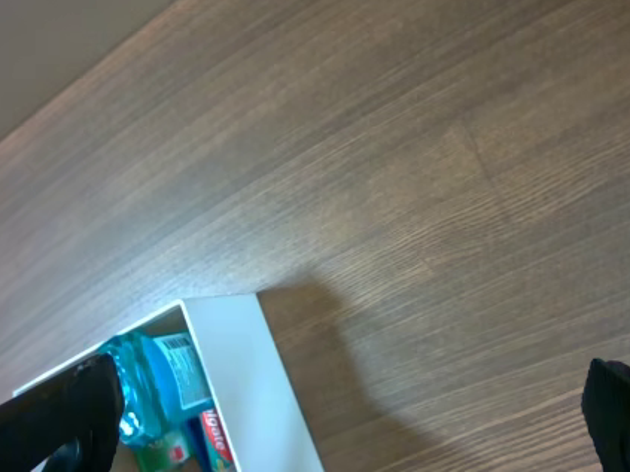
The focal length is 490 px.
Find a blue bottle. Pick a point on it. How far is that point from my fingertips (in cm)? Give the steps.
Where the fingertips would meet: at (363, 379), depth ≈ 9.5 cm
Blue bottle: at (166, 389), depth ≈ 34.0 cm
Ahead = object depth - fingertip depth = 34.0 - 9.5 = 24.5 cm
Right of the fingertips ≈ -14.1 cm
Down from the fingertips ≈ 9.8 cm
Total distance = √(ahead² + right² + down²) = √(24.5² + (-14.1)² + 9.8²) = 29.9 cm
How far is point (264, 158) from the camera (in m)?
0.457
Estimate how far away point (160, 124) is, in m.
0.504
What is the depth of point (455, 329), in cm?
37.9
